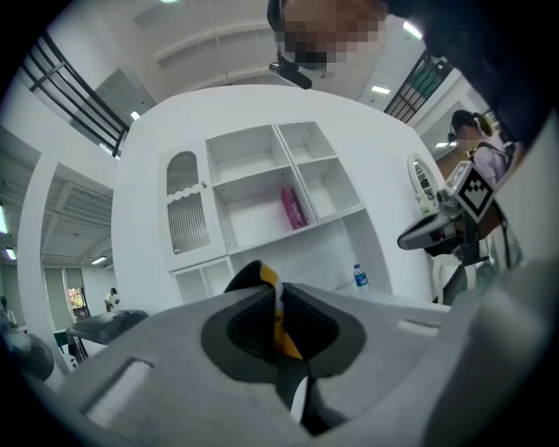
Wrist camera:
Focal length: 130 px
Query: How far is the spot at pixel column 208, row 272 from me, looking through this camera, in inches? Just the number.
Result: 29.5
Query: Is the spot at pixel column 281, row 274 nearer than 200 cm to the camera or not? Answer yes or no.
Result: yes
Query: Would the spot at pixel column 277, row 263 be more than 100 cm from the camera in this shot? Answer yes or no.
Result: no
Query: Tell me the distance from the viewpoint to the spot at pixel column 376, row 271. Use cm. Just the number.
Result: 62.1
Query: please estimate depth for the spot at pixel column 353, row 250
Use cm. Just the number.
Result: 80.4
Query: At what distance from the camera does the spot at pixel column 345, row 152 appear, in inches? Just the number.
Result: 36.6
